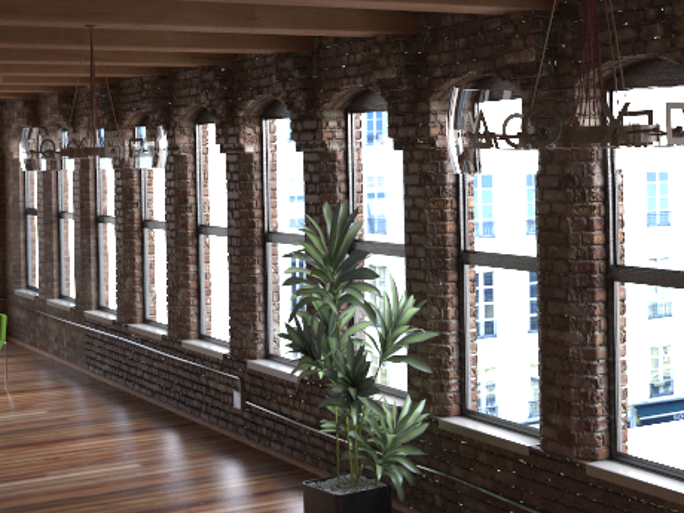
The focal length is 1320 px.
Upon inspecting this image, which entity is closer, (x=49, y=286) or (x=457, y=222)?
(x=457, y=222)

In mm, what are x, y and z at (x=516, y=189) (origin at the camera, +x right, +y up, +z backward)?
(1048, 401, -7846)

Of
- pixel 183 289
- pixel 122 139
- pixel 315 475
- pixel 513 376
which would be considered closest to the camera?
pixel 122 139

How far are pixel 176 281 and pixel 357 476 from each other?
4546 mm

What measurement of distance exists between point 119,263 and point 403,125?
5928 mm

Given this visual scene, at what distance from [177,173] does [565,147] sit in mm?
9259

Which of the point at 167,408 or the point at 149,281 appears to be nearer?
the point at 167,408

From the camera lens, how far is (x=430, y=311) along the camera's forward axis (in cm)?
845

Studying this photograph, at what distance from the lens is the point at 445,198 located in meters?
8.33

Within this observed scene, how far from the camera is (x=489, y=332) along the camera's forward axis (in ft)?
26.7

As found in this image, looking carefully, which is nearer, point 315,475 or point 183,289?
point 315,475

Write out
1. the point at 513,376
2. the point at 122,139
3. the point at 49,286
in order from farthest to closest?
the point at 49,286 → the point at 513,376 → the point at 122,139

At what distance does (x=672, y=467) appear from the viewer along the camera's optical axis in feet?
22.2

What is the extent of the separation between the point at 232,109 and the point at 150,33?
198 centimetres

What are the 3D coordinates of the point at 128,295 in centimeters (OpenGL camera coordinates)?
(-217, -38, -1362)

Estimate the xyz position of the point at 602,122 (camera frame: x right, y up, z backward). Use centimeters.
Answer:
(64, 33, -320)

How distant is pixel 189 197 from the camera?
12.2m

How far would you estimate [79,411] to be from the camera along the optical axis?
12684 mm

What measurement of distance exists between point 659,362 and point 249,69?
4.93 meters

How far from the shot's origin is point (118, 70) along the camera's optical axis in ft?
39.1

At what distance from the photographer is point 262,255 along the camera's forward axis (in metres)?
11.0

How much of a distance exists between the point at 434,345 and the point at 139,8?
9.26ft

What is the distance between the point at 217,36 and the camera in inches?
363
